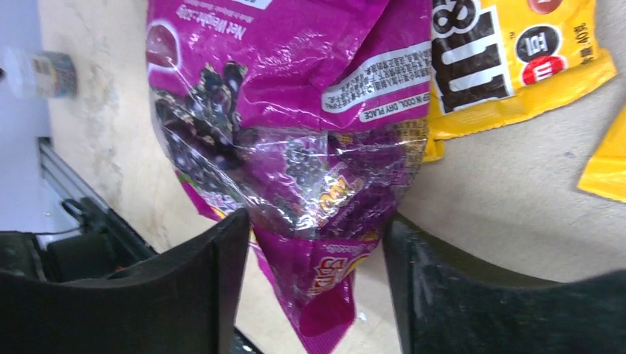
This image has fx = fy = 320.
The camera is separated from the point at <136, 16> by 11.6 in.
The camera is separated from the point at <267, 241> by 5.1 in.
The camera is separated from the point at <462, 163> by 5.8 in.
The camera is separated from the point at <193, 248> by 3.8 in.
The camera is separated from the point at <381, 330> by 7.5 in.
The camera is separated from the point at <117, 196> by 15.6 in.
